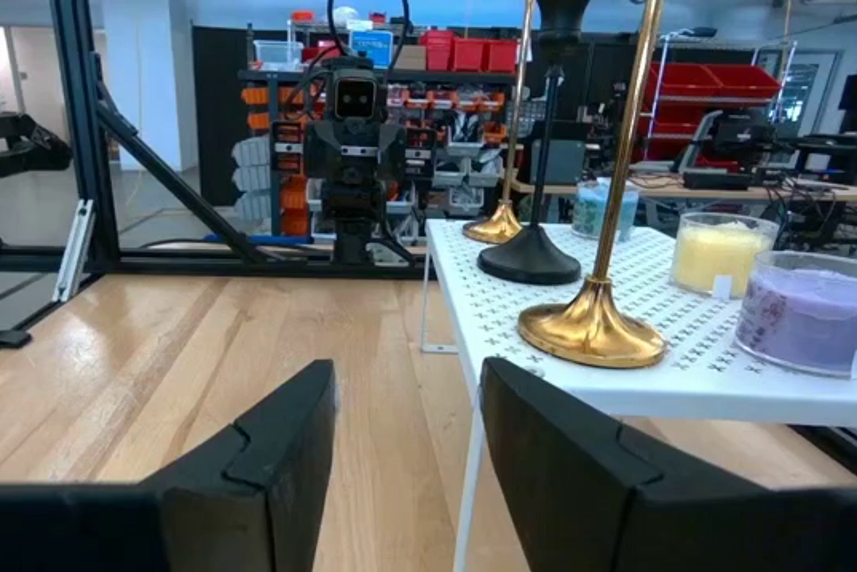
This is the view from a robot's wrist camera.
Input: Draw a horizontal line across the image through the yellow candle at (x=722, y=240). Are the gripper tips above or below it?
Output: Below.
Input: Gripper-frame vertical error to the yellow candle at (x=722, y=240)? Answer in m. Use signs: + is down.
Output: +0.024
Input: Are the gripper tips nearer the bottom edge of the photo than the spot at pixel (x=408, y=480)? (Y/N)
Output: N.
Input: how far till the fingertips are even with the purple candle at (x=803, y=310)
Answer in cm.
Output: 10.7
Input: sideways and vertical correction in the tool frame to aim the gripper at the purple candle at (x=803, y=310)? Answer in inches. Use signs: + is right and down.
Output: [+7.1, +1.1]
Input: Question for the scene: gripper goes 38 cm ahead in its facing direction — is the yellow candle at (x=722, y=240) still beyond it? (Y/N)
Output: N.
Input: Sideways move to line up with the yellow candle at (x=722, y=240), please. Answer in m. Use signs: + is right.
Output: +0.209
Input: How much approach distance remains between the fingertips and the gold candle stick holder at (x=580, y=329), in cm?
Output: 12.2
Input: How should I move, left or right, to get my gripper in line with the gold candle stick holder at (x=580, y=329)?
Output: right
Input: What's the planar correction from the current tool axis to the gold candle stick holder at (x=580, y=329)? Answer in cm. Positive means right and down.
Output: [+9.3, +4.5]
